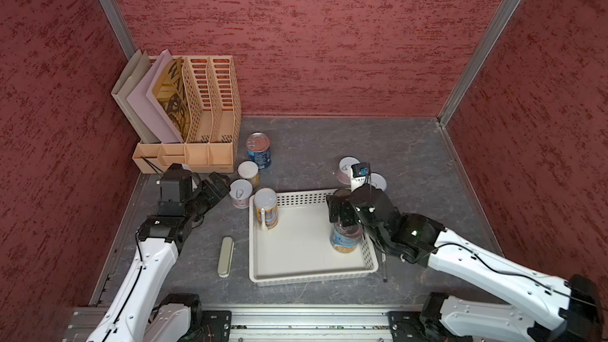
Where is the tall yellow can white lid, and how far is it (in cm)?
(265, 198), 83.4 cm
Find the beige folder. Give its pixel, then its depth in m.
(140, 62), 0.966 m
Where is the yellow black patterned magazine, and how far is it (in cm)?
(172, 93), 101.4 cm
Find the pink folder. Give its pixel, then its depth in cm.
(144, 99), 88.1 cm
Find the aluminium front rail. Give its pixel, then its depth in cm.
(273, 327), 76.6 cm
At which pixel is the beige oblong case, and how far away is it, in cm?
(228, 244), 85.7 cm
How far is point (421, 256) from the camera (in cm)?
51.5
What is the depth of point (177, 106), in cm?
102.9
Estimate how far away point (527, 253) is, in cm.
83.7
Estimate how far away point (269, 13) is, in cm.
92.2
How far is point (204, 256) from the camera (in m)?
0.871
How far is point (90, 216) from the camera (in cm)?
83.3
